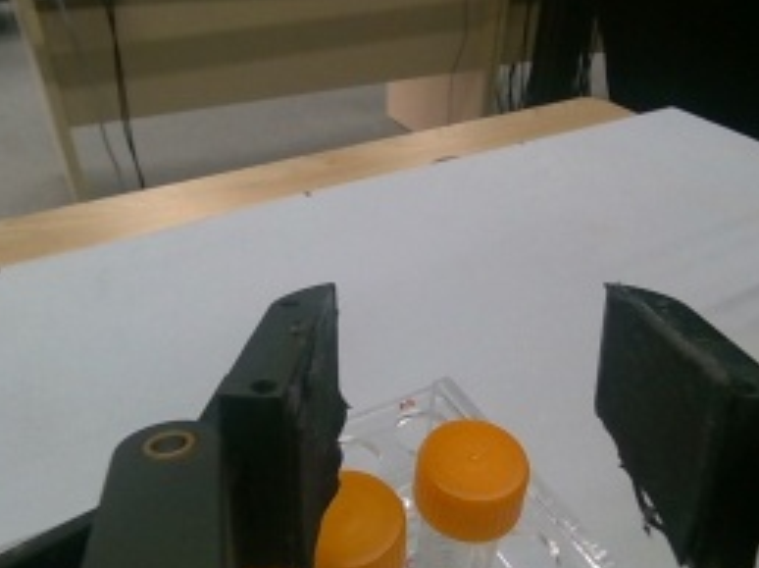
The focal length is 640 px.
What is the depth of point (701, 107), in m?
1.30
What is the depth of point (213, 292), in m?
0.36
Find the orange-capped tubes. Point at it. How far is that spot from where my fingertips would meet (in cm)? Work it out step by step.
Where the fingertips would meet: pixel (462, 338), depth ≈ 11.2 cm
Orange-capped tubes: pixel (469, 478), depth ≈ 11.4 cm
Forward = object depth - fingertip depth = 11.4 - 11.2 = 0.2 cm
Right of the fingertips ≈ 0.1 cm
Down from the fingertips ≈ 2.5 cm
Straight-line distance = √(forward² + right² + down²) = √(0.2² + 0.1² + 2.5²) = 2.5 cm
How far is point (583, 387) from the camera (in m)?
0.31
